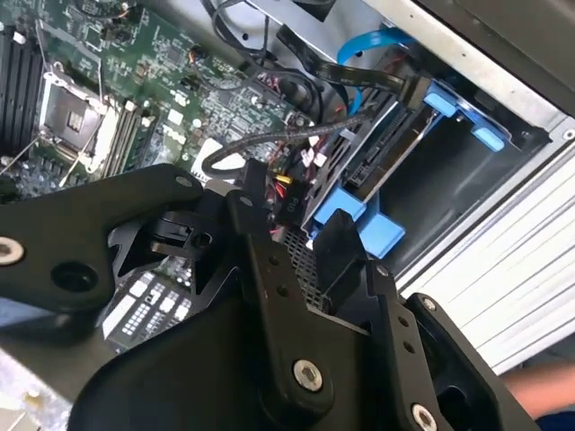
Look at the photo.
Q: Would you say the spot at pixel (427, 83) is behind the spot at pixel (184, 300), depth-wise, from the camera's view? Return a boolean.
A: false
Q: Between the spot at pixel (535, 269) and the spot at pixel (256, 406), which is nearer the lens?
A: the spot at pixel (256, 406)
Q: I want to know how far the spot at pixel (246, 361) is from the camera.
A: 0.072 metres
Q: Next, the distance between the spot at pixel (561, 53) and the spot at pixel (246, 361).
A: 0.169 metres
